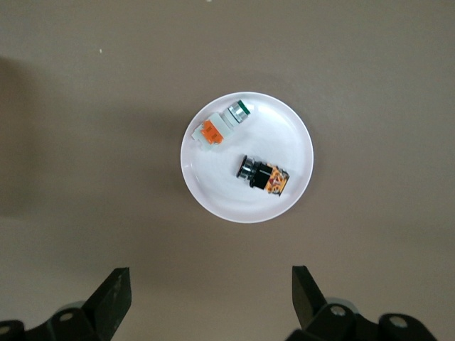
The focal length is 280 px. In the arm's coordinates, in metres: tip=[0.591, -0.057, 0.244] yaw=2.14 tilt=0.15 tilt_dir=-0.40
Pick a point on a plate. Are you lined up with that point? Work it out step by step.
Plate: at (274, 136)
Spot straight below the gripper: (240, 179)
Error right in the image ≈ 0.047 m
Error up in the image ≈ 0.062 m
Image right, in the arm's axes = (cos(yaw), sin(yaw)) = (cos(2.14), sin(2.14)) = (-0.539, 0.842)
Image up, in the arm's axes = (-sin(yaw), cos(yaw)) = (-0.842, -0.539)
Move = error right × image right + error up × image up = 0.047 × (-0.539, 0.842) + 0.062 × (-0.842, -0.539) = (-0.078, 0.006) m
Target = tip + move = (0.591, -0.057) + (-0.078, 0.006) = (0.513, -0.051) m
Length of the move = √((-0.078)² + 0.006²) = 0.078 m
Lined up (within 0.02 m)? 0.078 ≥ 0.02, so no
